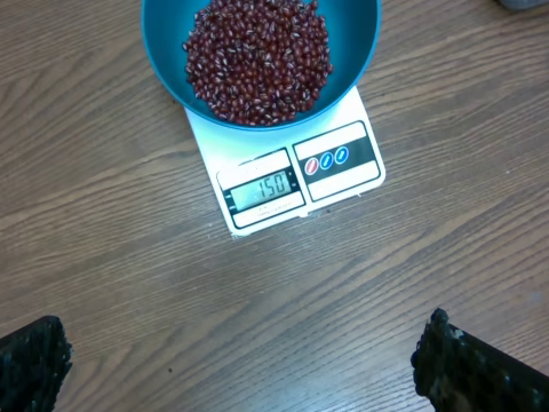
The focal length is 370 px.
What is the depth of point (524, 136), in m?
0.353
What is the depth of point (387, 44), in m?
0.359
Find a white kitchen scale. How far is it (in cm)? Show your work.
Location: (287, 171)
Edges: (209, 175), (370, 122)
Size in the image = sqrt((370 - 209)**2 + (175 - 122)**2) = 169 px
True size ~ 15.4 cm
Distance from the camera = focal length * true size / size in the image = 370 * 15.4 / 169 = 33.7 cm
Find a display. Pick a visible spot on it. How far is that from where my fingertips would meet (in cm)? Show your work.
Where the fingertips would meet: at (245, 338), depth ~ 9.5 cm
Display: at (269, 188), depth ~ 33.8 cm
Forward = object depth - fingertip depth = 33.8 - 9.5 = 24.3 cm
Right of the fingertips ~ 1.9 cm
Down from the fingertips ~ -5.1 cm
Straight-line distance = sqrt(forward**2 + right**2 + down**2) = sqrt(24.3**2 + 1.9**2 + (-5.1)**2) = 24.9 cm
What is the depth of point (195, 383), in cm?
35.0
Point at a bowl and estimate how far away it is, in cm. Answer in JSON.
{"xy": [162, 16], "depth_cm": 28.5}
